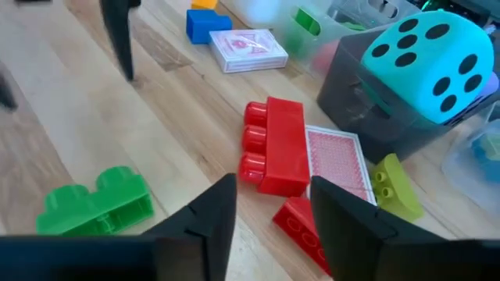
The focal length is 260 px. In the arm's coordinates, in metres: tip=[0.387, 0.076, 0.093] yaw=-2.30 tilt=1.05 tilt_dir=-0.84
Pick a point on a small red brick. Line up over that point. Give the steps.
Small red brick: pixel (301, 227)
Where the gripper would land: (237, 253)
Offset right in the picture: about 0.045 m
Offset up in the picture: about 0.016 m
Picture right, in the arm's axes = (cos(yaw), sin(yaw)) = (cos(-2.30), sin(-2.30)) = (-0.666, -0.746)
Picture up, in the arm's axes = (-sin(yaw), cos(yaw)) = (0.746, -0.666)
Move = offset right * picture right + offset up * picture up = 0.045 * (-0.666, -0.746) + 0.016 * (0.746, -0.666) = (-0.018, -0.044) m
Target = tip + move = (0.387, 0.076) + (-0.018, -0.044) = (0.369, 0.032) m
Distance to move = sqrt((-0.018)^2 + (-0.044)^2) = 0.048 m
Lined up before the move (within 0.02 m)? 0.048 >= 0.02, so no
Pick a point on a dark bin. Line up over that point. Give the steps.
Dark bin: pixel (367, 117)
Where the gripper would land: (237, 253)
Offset right in the picture: about 0.124 m
Offset up in the picture: about 0.128 m
Picture right, in the arm's axes = (cos(yaw), sin(yaw)) = (cos(-2.30), sin(-2.30)) = (-0.666, -0.746)
Picture up, in the arm's axes = (-sin(yaw), cos(yaw)) = (0.746, -0.666)
Move = offset right * picture right + offset up * picture up = 0.124 * (-0.666, -0.746) + 0.128 * (0.746, -0.666) = (0.013, -0.178) m
Target = tip + move = (0.387, 0.076) + (0.013, -0.178) = (0.400, -0.102) m
Distance to move = sqrt(0.013^2 + (-0.178)^2) = 0.178 m
Lined up before the move (within 0.02 m)? 0.178 >= 0.02, so no
